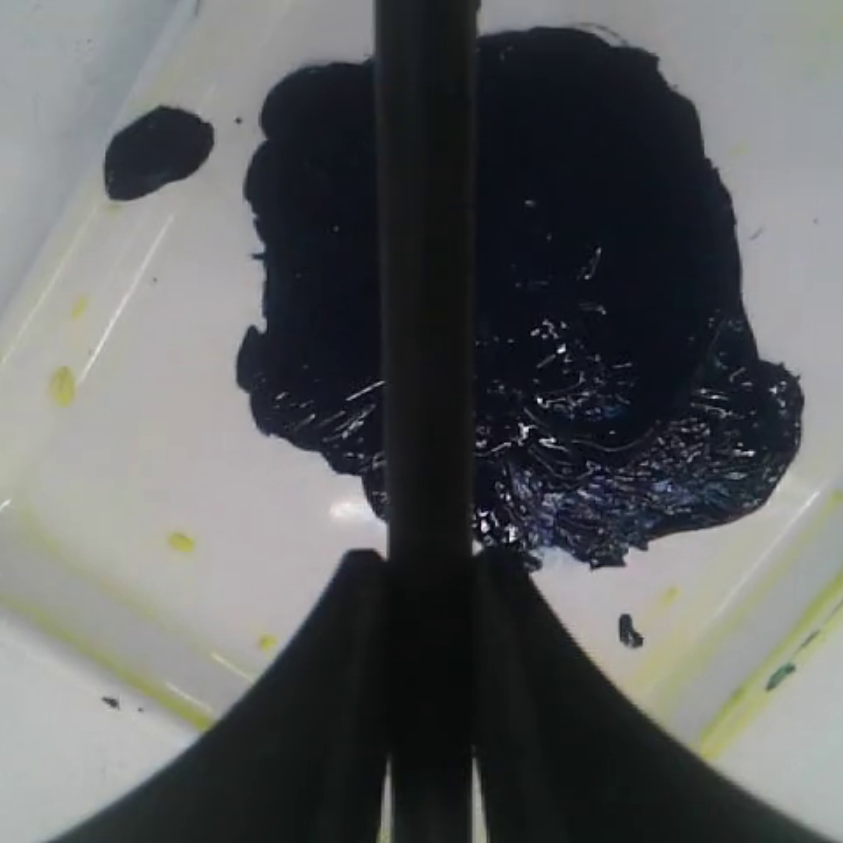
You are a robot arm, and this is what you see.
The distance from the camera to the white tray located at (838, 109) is 0.18 m.
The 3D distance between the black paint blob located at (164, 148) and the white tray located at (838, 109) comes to 0.14 m.
